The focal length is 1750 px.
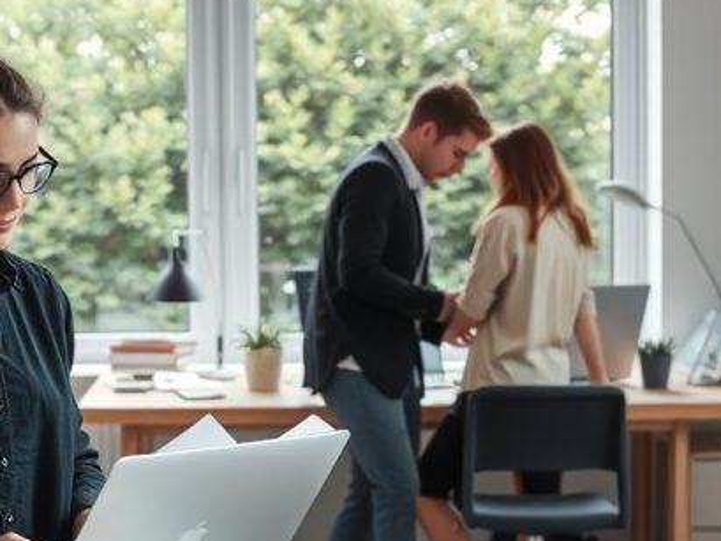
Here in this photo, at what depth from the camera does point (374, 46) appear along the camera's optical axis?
19.1 ft

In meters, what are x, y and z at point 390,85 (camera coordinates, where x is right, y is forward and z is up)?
(0.10, 5.85, 0.62)

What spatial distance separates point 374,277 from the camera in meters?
4.47

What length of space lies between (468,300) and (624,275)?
1520 mm

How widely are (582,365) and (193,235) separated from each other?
138 centimetres

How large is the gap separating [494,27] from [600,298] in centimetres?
119

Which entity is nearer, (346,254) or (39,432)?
(39,432)

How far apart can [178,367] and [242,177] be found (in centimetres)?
71

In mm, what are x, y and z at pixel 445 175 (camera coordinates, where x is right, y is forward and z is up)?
(220, 4608, 249)

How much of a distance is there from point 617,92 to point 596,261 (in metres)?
0.57

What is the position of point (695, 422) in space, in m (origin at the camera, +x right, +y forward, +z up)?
(1.03, 5.46, -0.47)

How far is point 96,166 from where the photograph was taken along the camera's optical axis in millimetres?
5820

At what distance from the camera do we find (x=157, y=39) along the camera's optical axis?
5.81m

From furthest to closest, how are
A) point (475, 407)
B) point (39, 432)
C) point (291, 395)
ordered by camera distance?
point (291, 395) > point (475, 407) > point (39, 432)

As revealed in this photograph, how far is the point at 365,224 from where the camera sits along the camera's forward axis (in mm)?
4498

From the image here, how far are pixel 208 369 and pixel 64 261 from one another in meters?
0.67

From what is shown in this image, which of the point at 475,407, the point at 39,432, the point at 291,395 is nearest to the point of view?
the point at 39,432

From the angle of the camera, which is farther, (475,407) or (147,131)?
(147,131)

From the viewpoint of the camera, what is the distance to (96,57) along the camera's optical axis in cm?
581

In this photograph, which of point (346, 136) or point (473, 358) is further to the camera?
point (346, 136)

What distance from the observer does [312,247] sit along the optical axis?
232 inches

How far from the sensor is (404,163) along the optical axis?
457 centimetres

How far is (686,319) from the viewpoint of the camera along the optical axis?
5.69 metres
